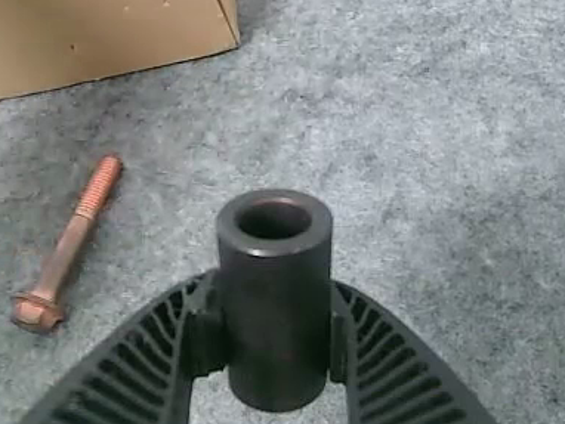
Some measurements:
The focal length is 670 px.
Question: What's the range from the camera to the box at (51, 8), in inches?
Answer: 10.4 inches

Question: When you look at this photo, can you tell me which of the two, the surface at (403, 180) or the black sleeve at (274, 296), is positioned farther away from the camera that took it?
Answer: the surface at (403, 180)

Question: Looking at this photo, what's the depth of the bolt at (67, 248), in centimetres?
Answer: 26.2 centimetres

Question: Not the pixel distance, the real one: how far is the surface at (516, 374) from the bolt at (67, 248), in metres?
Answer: 0.170 metres

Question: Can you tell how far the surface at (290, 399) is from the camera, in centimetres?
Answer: 13.1 centimetres

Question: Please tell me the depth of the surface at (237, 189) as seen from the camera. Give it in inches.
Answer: 10.5 inches

